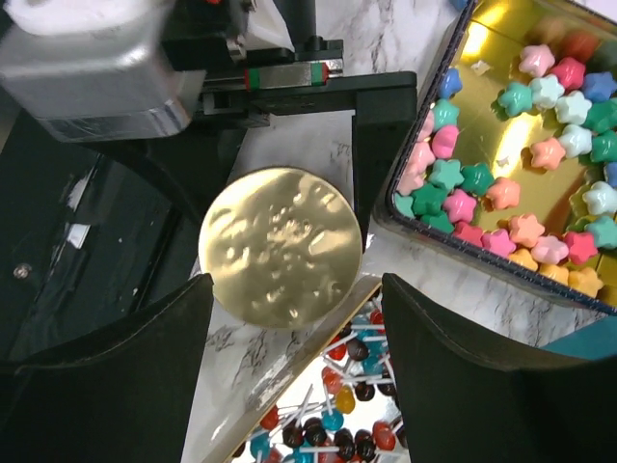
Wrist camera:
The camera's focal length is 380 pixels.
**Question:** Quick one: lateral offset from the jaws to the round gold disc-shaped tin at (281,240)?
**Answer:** Something like 0.3 inches left.

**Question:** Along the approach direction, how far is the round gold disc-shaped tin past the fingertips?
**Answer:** Around 1.3 inches to go.

